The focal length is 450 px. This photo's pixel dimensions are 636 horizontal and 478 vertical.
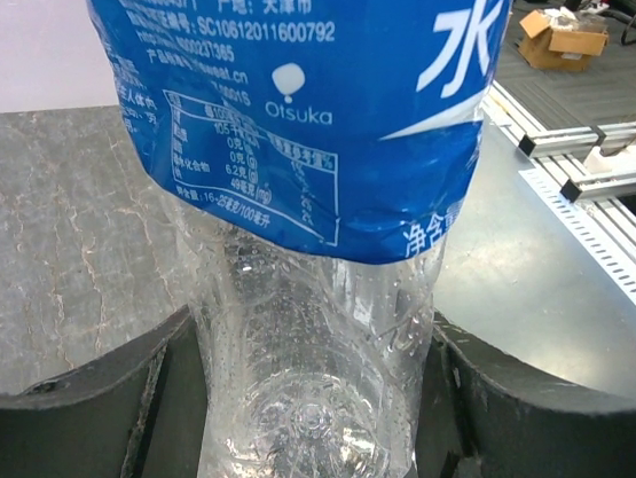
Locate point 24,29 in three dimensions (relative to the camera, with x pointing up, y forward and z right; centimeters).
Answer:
(29.8, 63.0, -41.7)

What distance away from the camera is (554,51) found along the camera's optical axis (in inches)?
110.03

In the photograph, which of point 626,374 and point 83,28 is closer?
point 626,374

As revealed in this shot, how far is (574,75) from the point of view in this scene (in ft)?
9.356

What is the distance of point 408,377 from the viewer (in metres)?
0.111

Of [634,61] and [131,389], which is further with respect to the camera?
[634,61]

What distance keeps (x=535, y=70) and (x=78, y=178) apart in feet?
9.742

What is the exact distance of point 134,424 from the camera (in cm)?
7.8

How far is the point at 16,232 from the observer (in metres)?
0.519

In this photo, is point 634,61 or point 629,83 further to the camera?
point 634,61

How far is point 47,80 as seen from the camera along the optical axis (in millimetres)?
684

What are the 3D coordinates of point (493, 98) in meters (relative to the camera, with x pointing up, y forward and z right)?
(0.269, 0.857, 0.334)

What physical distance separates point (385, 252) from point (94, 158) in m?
0.646

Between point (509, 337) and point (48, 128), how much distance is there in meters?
0.684

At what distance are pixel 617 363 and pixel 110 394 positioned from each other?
56.8 cm

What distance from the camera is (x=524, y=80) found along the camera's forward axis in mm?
2721

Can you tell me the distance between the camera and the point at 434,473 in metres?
0.105

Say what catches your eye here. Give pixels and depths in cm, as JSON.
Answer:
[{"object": "bottle", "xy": [318, 195], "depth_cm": 6.8}]
